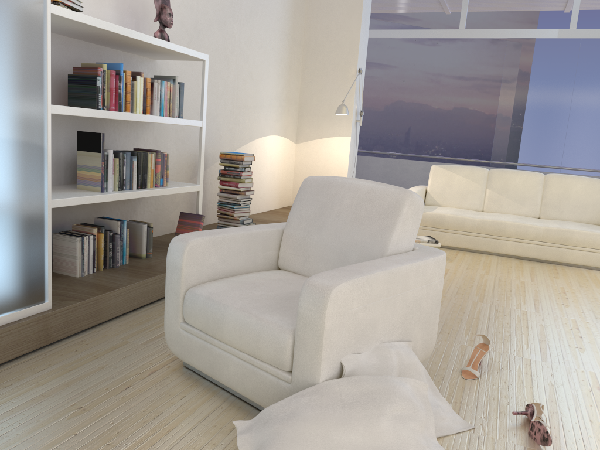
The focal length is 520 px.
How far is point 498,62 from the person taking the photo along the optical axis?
45.8 feet

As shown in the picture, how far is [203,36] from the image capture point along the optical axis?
14.4ft

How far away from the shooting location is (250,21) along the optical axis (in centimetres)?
508

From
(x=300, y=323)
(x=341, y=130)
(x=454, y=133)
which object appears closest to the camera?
(x=300, y=323)

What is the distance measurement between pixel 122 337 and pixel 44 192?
785mm

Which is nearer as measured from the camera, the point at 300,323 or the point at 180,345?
the point at 300,323

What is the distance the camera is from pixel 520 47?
25.5ft

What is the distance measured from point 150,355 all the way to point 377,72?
38.6ft

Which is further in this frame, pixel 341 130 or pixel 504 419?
pixel 341 130

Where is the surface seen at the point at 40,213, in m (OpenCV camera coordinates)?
(-1.13, -0.05, 2.27)

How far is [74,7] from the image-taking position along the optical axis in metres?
2.67

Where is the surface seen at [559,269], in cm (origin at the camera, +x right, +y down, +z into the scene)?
(244, 42, 488)

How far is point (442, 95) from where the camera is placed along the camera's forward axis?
13.6 metres

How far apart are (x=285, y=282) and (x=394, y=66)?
1184 centimetres

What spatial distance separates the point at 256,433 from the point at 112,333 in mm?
1265

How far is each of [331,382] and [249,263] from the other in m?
0.90

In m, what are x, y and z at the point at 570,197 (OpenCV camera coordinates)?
(2.85, -0.29, 5.46)

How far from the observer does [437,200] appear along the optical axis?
5943 millimetres

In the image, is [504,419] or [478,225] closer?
[504,419]

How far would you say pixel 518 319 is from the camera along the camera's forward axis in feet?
10.8

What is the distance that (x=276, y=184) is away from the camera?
6.17 meters

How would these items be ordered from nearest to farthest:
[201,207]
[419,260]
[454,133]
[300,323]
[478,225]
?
1. [300,323]
2. [419,260]
3. [201,207]
4. [478,225]
5. [454,133]

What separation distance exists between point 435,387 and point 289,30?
4852 millimetres
